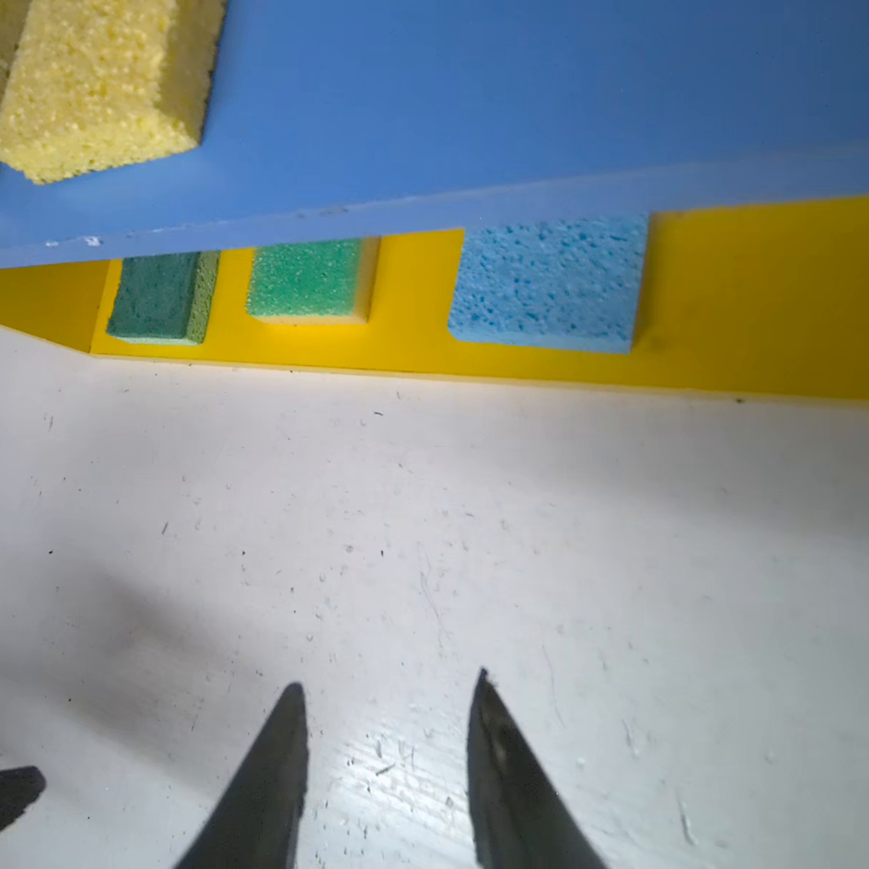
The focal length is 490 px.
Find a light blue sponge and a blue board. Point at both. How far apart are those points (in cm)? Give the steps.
Light blue sponge: at (546, 279), depth ≈ 20.5 cm
Blue board: at (406, 116), depth ≈ 10.4 cm
Offset in the image plane ≈ 6.3 cm
Depth offset = 20.5 - 10.4 = 10.1 cm
Total distance = √(offset in the image plane² + depth offset²) = √(6.3² + 10.1²) = 11.9 cm
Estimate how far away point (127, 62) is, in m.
0.129
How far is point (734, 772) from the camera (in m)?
0.174
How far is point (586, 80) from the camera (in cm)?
8.8
